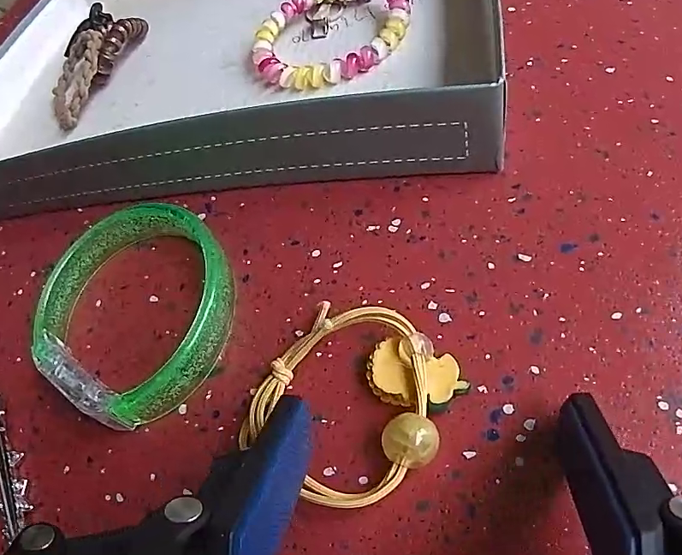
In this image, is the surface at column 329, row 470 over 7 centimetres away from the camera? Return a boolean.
True

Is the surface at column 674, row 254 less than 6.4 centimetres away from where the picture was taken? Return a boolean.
False

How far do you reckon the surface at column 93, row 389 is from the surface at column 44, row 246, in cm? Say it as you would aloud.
Nine centimetres.

